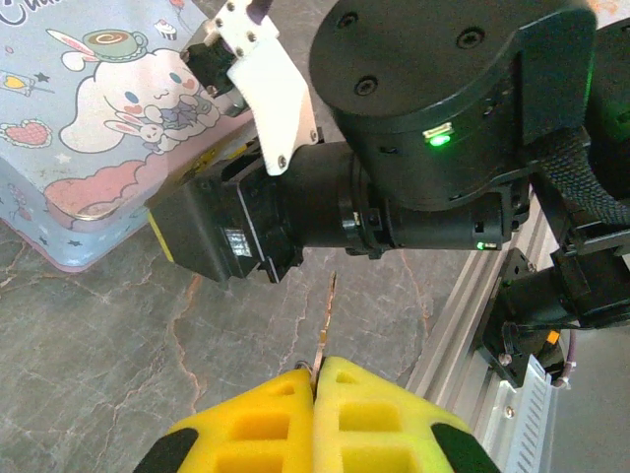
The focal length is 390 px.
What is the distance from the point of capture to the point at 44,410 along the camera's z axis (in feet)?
0.630

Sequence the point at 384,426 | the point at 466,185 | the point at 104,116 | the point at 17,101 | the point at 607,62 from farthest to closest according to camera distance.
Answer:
1. the point at 104,116
2. the point at 17,101
3. the point at 607,62
4. the point at 466,185
5. the point at 384,426

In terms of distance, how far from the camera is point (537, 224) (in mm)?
625

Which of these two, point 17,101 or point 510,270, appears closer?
point 17,101

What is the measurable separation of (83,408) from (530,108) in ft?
0.785

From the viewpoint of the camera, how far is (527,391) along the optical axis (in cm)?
41.3

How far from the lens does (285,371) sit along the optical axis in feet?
0.896

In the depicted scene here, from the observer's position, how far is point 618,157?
0.140 metres

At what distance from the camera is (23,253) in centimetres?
21.6

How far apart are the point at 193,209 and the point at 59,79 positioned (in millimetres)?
94

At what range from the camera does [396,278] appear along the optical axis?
1.243ft

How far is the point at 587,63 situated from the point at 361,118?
0.059 m

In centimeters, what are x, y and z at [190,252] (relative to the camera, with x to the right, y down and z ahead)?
(-6.5, 0.8, 21.1)

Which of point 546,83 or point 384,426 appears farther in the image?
point 546,83

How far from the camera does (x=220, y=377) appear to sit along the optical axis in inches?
9.69

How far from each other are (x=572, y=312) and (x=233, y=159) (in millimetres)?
379

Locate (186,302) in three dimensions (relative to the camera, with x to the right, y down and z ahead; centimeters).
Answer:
(-8.2, 4.3, 25.5)

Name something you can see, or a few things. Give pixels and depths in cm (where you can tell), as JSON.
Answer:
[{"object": "thin silvery key", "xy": [323, 335]}, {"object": "glossy pale-blue rectangular tin", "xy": [58, 127], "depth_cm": 18.1}]
